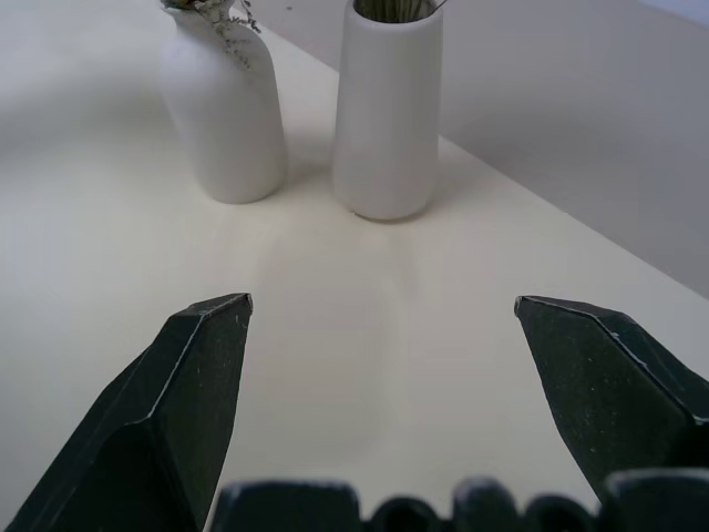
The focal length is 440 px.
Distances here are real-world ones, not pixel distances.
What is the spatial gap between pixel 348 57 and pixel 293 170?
133 mm

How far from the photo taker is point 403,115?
0.27m

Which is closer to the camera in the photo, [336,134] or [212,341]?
[212,341]

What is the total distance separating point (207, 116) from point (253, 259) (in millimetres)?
101

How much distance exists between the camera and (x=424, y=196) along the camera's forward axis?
33.3 cm

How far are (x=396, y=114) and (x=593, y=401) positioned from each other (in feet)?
0.75

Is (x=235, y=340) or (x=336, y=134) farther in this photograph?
(x=336, y=134)

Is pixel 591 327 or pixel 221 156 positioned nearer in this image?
pixel 591 327

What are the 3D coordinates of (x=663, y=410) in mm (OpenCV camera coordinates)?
(44, 21, 60)

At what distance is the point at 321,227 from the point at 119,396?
0.28 metres

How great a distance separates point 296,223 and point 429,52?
0.15 m

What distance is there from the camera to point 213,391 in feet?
0.25

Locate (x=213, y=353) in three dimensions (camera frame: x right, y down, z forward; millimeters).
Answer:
(-24, 16, 77)

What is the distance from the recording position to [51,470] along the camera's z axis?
0.06 meters

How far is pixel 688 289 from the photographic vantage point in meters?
0.30

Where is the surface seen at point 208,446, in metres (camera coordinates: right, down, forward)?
(-0.023, 0.030, 0.072)

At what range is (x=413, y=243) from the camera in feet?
1.08

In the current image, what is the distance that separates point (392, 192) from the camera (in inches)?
12.33

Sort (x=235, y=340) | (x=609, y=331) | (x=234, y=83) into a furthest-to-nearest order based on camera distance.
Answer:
(x=234, y=83) > (x=235, y=340) > (x=609, y=331)

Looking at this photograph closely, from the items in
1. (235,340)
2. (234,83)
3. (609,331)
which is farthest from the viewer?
(234,83)

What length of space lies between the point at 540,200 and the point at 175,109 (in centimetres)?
28.6

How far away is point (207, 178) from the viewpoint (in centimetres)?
33.2

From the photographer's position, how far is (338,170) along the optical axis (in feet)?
1.06
